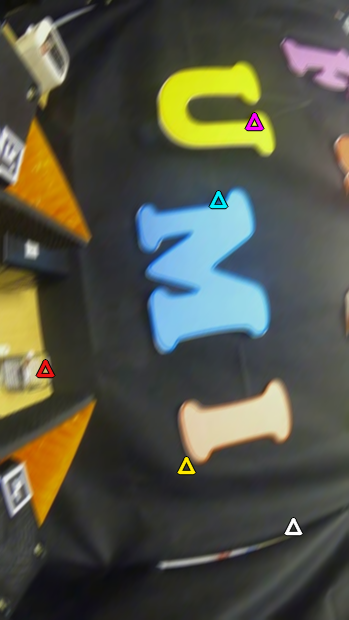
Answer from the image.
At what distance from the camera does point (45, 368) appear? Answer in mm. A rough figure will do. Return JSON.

{"answer_mm": 595}

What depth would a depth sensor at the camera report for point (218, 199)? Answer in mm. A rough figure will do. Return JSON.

{"answer_mm": 638}

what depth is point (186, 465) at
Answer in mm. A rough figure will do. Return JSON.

{"answer_mm": 656}

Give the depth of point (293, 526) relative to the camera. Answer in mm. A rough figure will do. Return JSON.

{"answer_mm": 594}

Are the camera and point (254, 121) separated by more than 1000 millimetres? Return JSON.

{"answer": false}

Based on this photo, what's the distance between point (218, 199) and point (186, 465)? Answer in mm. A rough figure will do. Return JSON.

{"answer_mm": 654}

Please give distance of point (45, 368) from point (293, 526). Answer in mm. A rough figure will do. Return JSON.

{"answer_mm": 855}

